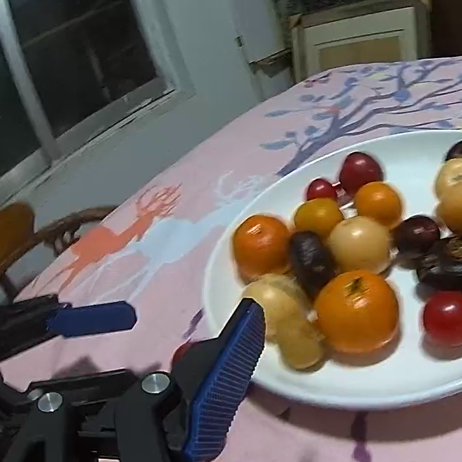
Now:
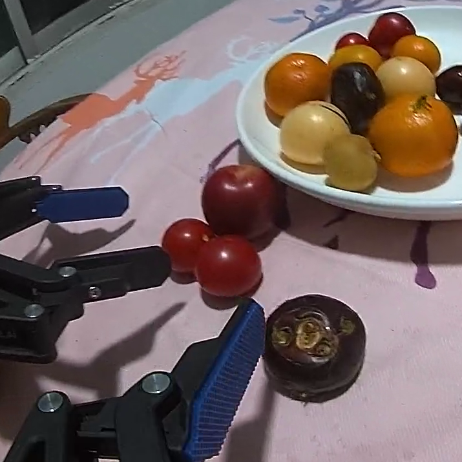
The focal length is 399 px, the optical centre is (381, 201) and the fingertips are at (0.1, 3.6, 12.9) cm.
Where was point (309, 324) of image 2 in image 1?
out of view
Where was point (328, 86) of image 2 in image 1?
[286, 252]
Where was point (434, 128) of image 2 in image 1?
[368, 312]
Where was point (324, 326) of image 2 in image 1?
out of view
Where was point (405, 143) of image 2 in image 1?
[345, 326]
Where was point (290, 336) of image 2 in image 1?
out of view
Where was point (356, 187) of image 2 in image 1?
[303, 366]
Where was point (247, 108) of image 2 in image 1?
[215, 272]
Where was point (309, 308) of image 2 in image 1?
out of view
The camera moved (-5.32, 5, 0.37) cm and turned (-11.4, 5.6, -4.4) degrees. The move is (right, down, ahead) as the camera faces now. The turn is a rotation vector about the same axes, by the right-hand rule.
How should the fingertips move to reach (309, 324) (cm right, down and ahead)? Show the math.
Match in image 1: out of view, so can't triangulate
Estimated depth ≈ 13.9 cm
Right of the camera ≈ -2.6 cm
Down from the camera ≈ 4.5 cm
From the fingertips = (right, down, depth) - fingertips = (-2.6, 4.5, 13.9) - (0.1, 3.6, 12.9) = (-2.7, 0.9, 1.0) cm
Between the fingers? maybe
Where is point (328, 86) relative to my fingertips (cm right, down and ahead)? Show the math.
Match in image 1: (286, 252)
Lens distortion: small
With the camera's turn undone = (286, 252) rotated by (11.4, -5.6, 4.4) degrees = (243, 163)
Shift in x = 243 - 328 = -85 px
Pixels from centre = 243 - 381 = -138 px
Depth = (focal length · move right - pixels from centre · move ahead) / shift = (399 · (-5.32) - (-138) · 0.37) / (-85) = (-2122.68 - (-51.06)) / (-85) = -2071.62 / (-85) = 24.4 cm
Right of the camera ≈ -3.4 cm
Down from the camera ≈ -7.2 cm
From the fingertips = (right, down, depth) - fingertips = (-3.4, -7.2, 24.4) - (0.1, 3.6, 12.9) = (-3.5, -10.8, 11.5) cm
Between the fingers? no
